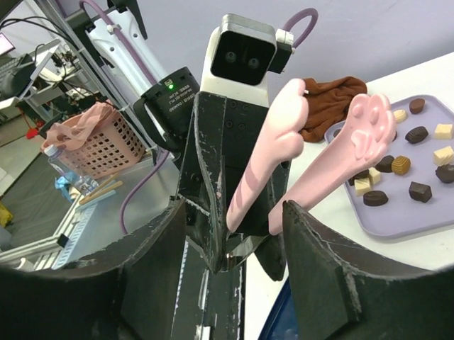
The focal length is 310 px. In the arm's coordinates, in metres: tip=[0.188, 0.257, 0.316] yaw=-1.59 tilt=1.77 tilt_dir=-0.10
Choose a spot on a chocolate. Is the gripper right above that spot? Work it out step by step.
Chocolate: pixel (421, 194)
Where the gripper would land: (235, 207)
Gap right in the image ≈ 0.168 m
Gap up in the image ≈ 0.219 m
Image right, in the arm's axes = (cos(yaw), sin(yaw)) = (cos(-1.59), sin(-1.59)) = (-0.019, -1.000)
Image up, in the arm's axes = (-sin(yaw), cos(yaw)) = (1.000, -0.019)
Move = gap right × image right + gap up × image up = 0.168 × (-0.019, -1.000) + 0.219 × (1.000, -0.019) = (0.216, -0.172) m
Target = tip + move = (0.188, 0.257) + (0.216, -0.172) = (0.404, 0.085) m
Distance to move = √(0.216² + (-0.172)²) = 0.276 m
Lined up (within 0.02 m)? 0.276 ≥ 0.02, so no
